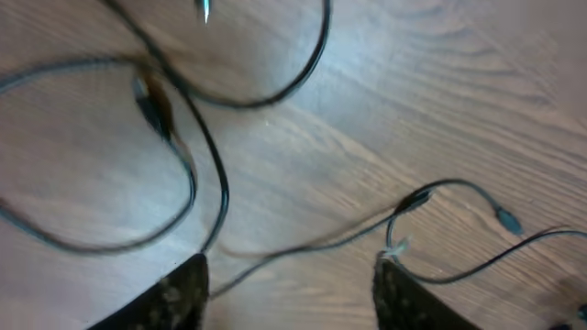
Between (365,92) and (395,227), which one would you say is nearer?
(365,92)

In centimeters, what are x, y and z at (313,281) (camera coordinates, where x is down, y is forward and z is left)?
(12.7, 32.5, -2.0)

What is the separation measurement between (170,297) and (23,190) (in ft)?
0.832

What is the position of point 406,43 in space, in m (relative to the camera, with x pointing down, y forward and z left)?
(-0.097, 0.235, -0.089)

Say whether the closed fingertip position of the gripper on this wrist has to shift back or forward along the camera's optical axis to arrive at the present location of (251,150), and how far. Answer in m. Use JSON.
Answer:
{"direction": "forward", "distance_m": 0.156}

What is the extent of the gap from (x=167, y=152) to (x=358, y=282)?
0.245 m

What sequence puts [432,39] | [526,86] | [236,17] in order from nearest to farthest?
[236,17], [432,39], [526,86]

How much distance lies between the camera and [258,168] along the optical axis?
0.259 metres

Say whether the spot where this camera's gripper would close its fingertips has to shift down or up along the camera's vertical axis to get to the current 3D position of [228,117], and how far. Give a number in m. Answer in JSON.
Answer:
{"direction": "up", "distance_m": 0.072}

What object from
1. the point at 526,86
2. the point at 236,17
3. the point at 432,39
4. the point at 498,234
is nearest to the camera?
the point at 236,17

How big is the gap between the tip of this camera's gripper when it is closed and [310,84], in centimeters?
17.2

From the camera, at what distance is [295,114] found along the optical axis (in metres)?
0.245

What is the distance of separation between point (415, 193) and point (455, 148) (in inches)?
2.25

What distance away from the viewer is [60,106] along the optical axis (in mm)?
215

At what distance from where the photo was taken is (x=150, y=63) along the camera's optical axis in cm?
21.3

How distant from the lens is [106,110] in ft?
0.725

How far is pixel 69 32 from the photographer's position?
19.7 centimetres

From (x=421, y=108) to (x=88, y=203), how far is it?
0.971ft

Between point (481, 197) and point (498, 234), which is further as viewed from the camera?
point (498, 234)

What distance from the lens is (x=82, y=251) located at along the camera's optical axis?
0.874 ft

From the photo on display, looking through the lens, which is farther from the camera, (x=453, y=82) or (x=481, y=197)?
(x=481, y=197)

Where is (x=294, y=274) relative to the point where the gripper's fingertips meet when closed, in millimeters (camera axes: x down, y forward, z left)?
(82, 221, -1)

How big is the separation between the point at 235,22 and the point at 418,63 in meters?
0.149

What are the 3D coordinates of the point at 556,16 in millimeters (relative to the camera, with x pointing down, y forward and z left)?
(-124, 244, -216)

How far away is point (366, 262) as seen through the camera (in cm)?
32.5

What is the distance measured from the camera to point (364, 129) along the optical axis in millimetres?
260

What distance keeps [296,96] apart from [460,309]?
0.358 meters
